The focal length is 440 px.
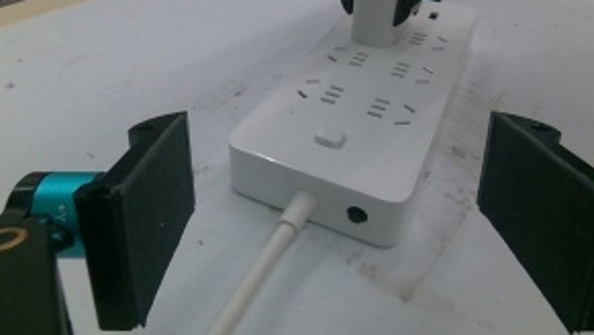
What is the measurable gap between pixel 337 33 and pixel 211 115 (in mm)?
98

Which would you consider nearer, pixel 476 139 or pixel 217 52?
pixel 476 139

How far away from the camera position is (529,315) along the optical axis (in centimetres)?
17.7

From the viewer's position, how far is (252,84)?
0.958ft

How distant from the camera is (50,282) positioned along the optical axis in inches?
2.30

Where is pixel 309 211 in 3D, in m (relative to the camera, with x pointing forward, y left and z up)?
(0.194, -0.005, -0.019)

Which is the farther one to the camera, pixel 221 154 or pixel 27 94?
pixel 27 94

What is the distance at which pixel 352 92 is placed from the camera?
0.235 meters

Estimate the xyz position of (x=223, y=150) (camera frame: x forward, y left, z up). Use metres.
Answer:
(0.244, 0.040, 0.010)

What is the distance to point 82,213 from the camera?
0.240 feet

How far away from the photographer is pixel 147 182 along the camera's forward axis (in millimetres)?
84

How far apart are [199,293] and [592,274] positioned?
0.143 meters

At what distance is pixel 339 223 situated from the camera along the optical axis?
0.651ft

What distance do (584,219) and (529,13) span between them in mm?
378

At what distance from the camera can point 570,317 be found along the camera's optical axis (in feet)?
0.262

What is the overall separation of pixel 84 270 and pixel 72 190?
12.7 cm

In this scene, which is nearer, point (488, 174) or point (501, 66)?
point (488, 174)
